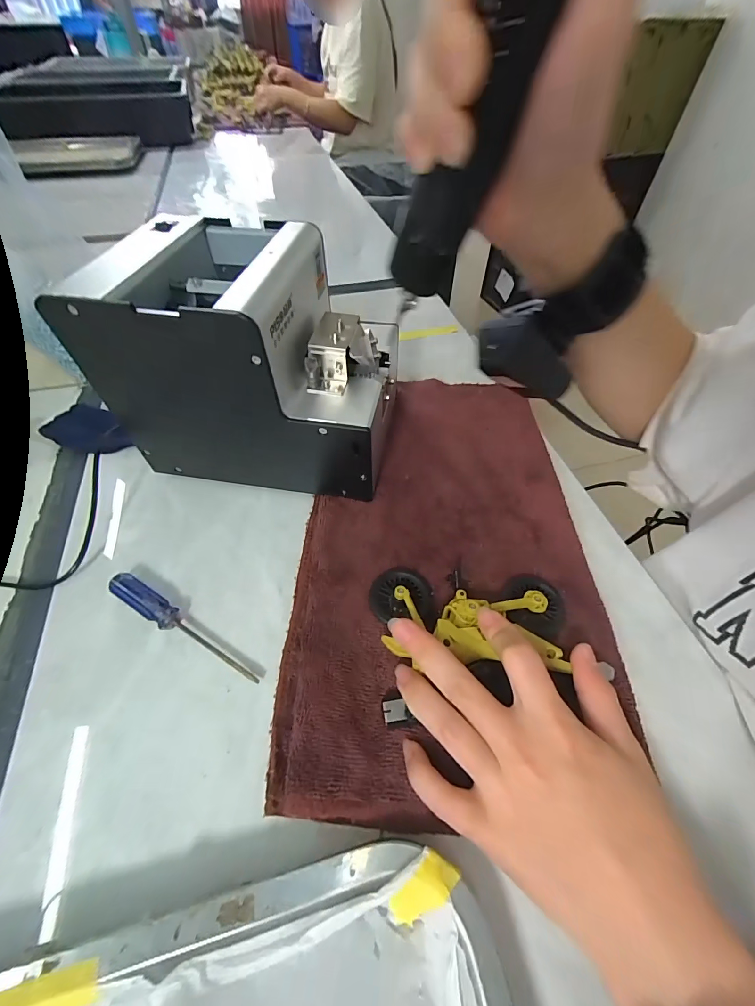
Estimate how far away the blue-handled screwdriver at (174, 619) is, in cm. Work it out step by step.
Opposite edges: (114, 576), (258, 684)
True size across the view ≈ 11.2 cm
Size in the image = √((258 − 114)² + (684 − 576)²) = 180 px
Focal length ≈ 380 px
Depth = focal length × true size / size in the image = 380 × 11.2 / 180 = 23.6 cm
